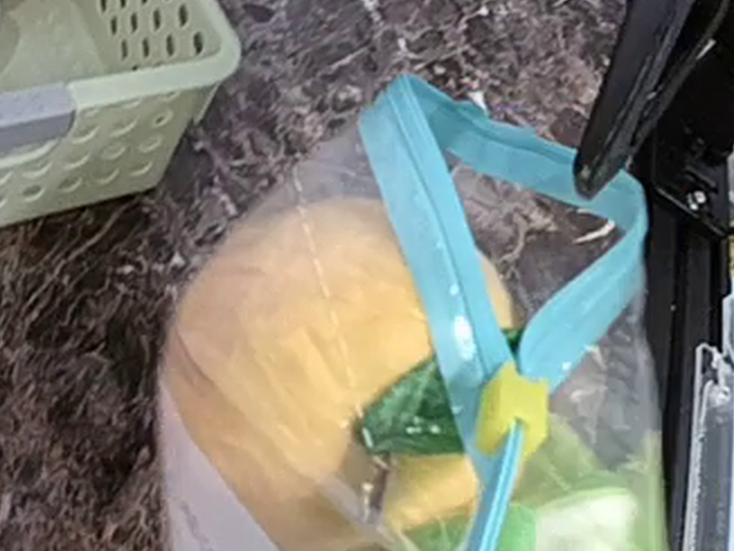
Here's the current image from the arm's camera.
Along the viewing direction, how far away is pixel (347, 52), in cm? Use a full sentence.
Looking through the camera, pixel (347, 52) is about 41cm away.
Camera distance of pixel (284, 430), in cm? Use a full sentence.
The depth of pixel (284, 430) is 12cm.
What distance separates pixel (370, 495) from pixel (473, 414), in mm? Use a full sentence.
From pixel (370, 495) to pixel (473, 414) it is 20mm.
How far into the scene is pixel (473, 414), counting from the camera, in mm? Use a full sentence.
Seen from the camera, pixel (473, 414) lies at a depth of 112mm.
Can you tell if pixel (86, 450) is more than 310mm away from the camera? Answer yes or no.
no
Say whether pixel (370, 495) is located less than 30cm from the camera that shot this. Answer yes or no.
yes
